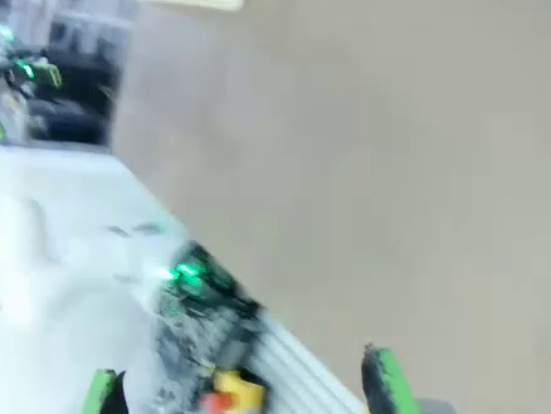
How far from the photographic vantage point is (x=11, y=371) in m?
0.592

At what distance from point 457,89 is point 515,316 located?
146 mm

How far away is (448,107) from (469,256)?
0.096 meters

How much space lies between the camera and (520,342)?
24.2 centimetres

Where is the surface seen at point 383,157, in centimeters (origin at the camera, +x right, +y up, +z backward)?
(7.9, 3.7, -32.8)

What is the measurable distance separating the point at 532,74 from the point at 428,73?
0.076m

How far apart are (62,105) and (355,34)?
2.065m

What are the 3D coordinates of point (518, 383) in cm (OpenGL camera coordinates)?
(15.1, -10.3, -23.8)

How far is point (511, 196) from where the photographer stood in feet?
0.825

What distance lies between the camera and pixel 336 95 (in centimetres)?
35.8

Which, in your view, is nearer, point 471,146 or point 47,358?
point 471,146

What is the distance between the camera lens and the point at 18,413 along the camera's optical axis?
0.569 meters

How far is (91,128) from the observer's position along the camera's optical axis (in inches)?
82.86

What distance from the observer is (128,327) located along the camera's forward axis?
0.716 m

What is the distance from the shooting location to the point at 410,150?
0.308 metres

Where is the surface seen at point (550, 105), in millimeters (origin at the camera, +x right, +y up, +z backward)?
(158, 61, -226)

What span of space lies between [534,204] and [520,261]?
35 mm

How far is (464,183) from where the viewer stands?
27.7 centimetres

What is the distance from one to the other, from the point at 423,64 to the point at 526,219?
123 millimetres
